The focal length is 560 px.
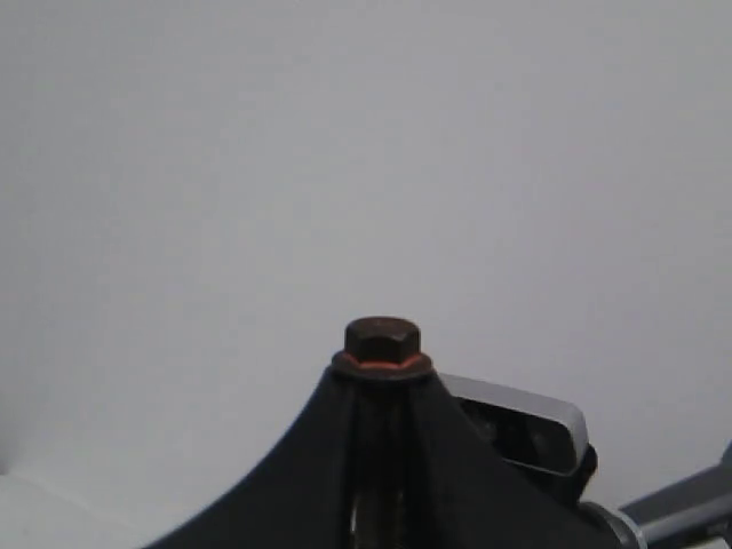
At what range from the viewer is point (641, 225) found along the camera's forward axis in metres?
0.508

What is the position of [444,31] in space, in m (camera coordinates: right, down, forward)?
(0.069, -0.196, 0.508)

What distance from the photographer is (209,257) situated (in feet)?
1.897

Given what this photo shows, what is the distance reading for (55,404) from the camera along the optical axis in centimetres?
63.0

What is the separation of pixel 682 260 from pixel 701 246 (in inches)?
0.76

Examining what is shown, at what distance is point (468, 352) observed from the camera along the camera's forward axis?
0.544 metres

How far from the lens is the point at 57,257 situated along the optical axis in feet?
1.966

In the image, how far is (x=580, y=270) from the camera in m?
0.522

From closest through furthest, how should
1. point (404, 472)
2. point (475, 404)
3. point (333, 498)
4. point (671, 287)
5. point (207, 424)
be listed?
1. point (333, 498)
2. point (404, 472)
3. point (475, 404)
4. point (671, 287)
5. point (207, 424)

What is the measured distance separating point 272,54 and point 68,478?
1.706 ft

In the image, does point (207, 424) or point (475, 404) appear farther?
point (207, 424)

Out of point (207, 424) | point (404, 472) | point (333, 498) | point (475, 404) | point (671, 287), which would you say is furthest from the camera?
point (207, 424)

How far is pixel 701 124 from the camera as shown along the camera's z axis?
1.595 feet

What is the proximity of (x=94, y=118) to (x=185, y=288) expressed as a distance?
0.192 meters

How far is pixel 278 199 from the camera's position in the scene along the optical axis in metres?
0.558

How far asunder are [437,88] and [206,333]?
1.113ft

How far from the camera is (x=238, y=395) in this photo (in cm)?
60.0

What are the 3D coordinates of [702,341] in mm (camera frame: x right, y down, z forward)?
(301, 82, 511)

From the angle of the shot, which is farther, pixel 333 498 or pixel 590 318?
pixel 590 318

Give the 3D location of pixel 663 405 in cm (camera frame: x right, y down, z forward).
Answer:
(27.5, 14.4, 52.9)

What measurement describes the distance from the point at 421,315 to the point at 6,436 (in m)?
0.494

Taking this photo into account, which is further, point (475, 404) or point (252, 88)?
point (252, 88)

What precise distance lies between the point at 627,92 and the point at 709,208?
0.124 meters
